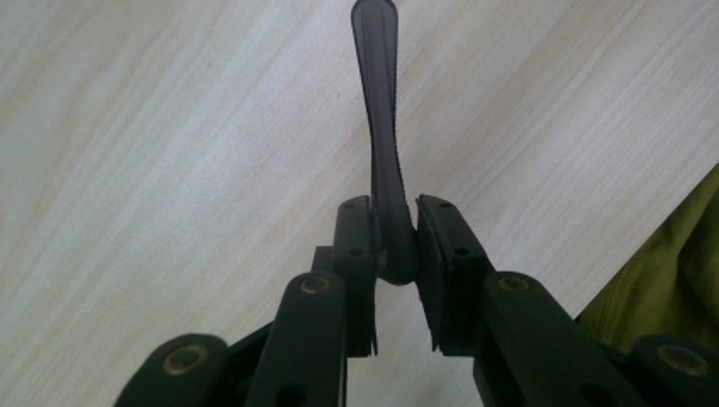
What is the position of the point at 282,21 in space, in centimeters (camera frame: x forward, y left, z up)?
(15.2, 3.2, 7.6)

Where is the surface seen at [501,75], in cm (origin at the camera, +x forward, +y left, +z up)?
(16.5, -6.4, 5.8)

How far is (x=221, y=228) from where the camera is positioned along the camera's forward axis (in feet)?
0.540

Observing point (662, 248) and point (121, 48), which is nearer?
point (121, 48)

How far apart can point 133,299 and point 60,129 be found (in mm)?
79

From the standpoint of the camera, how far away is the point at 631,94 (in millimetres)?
172

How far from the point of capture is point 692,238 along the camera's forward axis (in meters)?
0.249

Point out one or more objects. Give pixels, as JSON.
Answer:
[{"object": "utensil", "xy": [380, 102]}]

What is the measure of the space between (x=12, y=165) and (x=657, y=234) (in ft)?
1.191

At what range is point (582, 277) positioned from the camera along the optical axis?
0.607ft

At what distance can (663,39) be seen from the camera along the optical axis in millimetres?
169

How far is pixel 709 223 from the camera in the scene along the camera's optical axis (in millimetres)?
241

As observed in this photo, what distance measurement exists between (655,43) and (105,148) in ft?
0.818

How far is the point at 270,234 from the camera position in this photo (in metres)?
0.168

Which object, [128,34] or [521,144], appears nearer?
[128,34]

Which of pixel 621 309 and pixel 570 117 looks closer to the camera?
pixel 570 117

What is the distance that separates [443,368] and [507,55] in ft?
0.506

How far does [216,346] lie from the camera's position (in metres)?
0.057
